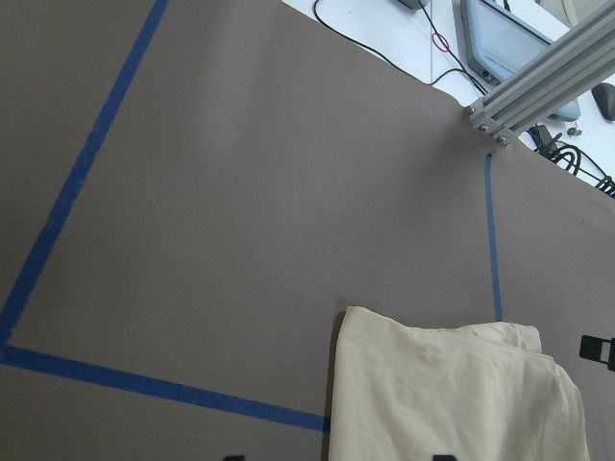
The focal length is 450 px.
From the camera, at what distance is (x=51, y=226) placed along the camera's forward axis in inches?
10.97

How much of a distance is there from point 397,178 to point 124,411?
322 mm

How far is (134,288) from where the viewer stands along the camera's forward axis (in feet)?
0.947

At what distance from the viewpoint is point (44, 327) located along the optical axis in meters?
0.256

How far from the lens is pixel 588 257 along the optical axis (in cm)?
58.1

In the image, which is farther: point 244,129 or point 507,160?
point 507,160

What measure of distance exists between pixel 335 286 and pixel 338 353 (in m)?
0.056

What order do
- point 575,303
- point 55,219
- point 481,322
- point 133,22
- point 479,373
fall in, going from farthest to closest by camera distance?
point 575,303 > point 481,322 > point 479,373 > point 133,22 > point 55,219

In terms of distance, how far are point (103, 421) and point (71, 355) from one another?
41 millimetres

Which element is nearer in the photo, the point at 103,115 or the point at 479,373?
the point at 103,115

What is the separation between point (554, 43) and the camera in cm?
47.2

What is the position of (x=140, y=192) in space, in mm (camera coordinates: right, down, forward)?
(-118, -29, 316)

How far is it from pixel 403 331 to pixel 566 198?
0.385 meters

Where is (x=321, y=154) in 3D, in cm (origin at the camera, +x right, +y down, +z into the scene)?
(1.3, -7.4, 41.7)

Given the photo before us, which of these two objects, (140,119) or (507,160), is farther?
(507,160)

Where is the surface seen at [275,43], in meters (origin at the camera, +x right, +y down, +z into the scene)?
(-0.032, -0.188, 0.443)

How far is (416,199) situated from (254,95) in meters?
0.191

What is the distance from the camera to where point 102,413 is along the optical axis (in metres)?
0.253

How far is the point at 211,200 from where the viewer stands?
34.1cm

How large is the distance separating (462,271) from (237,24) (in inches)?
12.89

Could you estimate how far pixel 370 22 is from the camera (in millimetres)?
734

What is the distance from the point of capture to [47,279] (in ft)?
0.873

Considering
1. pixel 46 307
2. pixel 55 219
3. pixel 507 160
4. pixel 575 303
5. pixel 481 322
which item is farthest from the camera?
pixel 507 160
